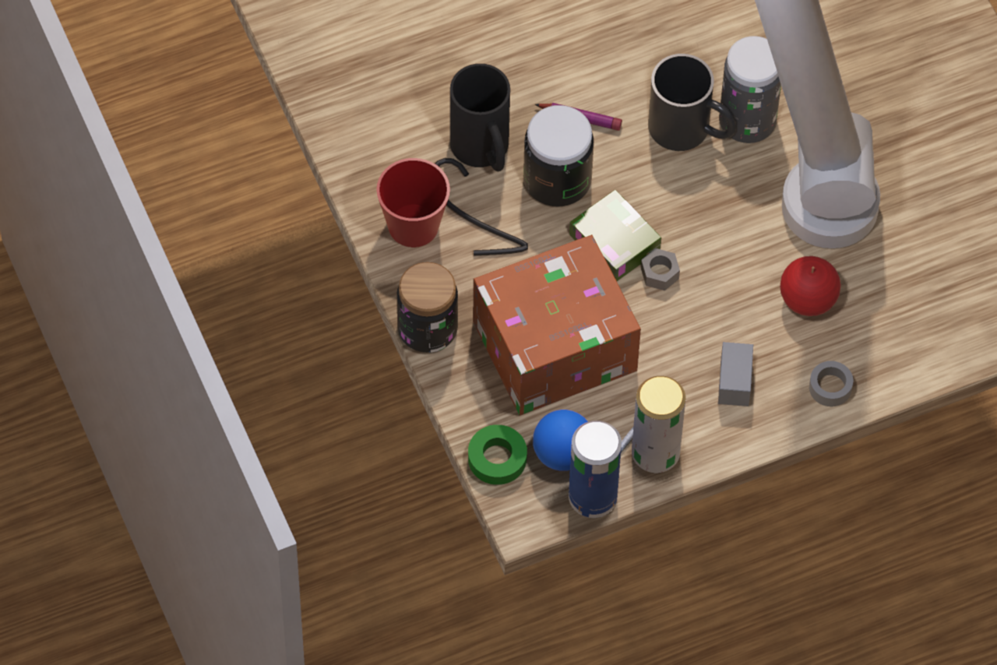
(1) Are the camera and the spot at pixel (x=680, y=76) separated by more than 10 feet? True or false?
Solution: true
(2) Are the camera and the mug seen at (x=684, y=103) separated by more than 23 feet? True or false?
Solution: false
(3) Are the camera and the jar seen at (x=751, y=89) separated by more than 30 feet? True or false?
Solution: false
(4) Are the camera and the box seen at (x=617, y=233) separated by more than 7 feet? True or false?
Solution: true
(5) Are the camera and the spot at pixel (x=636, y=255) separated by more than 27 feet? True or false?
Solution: false
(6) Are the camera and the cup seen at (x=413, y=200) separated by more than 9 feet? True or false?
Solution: true
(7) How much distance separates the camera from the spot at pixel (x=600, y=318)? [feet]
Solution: Approximately 15.4 feet.
